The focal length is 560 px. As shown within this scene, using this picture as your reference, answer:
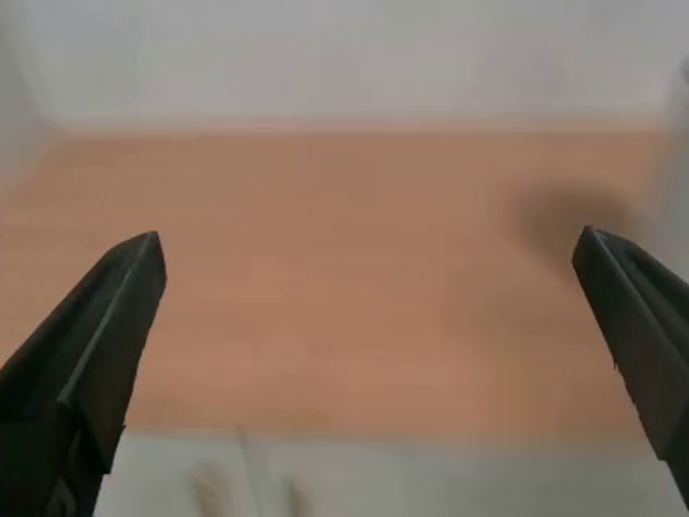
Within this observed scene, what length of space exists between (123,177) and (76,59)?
0.263 meters

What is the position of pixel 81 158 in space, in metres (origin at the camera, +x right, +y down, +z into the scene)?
(-0.354, -0.134, 0.732)

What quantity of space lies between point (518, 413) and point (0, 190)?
0.643 metres

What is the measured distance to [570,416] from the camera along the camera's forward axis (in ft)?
1.284

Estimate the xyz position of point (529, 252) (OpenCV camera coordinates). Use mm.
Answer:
(183, -6, 551)

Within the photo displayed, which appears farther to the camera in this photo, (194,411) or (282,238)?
(282,238)

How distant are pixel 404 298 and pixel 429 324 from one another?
0.125ft

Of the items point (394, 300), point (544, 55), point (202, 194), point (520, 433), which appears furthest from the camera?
point (544, 55)

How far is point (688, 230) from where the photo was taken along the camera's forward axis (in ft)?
1.287

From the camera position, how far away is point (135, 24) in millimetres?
784

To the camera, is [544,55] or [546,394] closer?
[546,394]

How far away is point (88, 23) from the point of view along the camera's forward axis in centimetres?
78.2

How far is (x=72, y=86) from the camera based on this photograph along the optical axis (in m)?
0.837

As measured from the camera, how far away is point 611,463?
430 millimetres

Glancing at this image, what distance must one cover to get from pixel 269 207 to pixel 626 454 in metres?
0.418

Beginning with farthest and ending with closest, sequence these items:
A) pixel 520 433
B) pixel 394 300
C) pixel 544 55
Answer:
pixel 544 55 → pixel 394 300 → pixel 520 433

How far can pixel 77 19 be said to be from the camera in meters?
0.779

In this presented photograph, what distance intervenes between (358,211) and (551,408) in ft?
0.993

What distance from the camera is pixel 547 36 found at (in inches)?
30.97

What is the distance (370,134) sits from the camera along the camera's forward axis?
30.64 inches

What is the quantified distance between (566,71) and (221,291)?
0.616m

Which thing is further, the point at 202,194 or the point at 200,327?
the point at 202,194

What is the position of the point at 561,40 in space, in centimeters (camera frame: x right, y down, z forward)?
(30.6, -30.8, 78.8)
